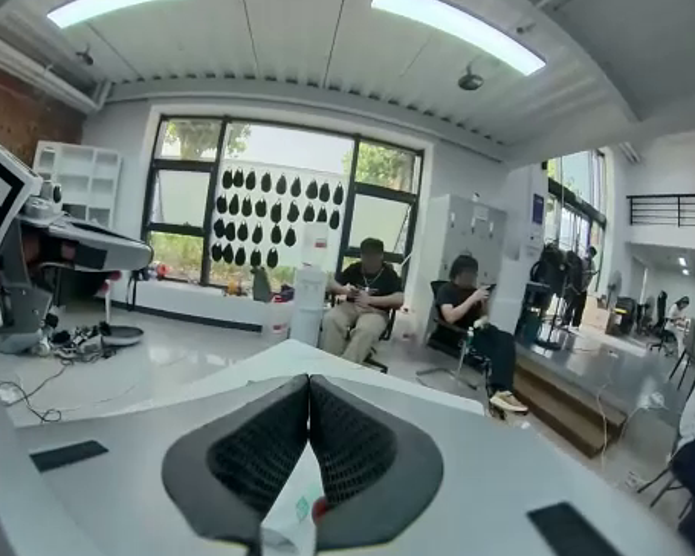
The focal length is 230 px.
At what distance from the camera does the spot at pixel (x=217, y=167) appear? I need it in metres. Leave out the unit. 2.35
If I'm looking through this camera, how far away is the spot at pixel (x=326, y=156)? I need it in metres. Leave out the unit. 2.67
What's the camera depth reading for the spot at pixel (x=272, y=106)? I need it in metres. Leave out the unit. 2.12
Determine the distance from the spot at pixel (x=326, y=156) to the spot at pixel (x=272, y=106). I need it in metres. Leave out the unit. 0.89
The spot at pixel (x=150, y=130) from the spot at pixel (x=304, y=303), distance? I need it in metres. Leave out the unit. 2.87
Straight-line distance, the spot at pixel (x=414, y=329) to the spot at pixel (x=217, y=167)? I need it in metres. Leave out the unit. 3.08
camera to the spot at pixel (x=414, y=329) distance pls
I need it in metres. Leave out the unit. 2.70
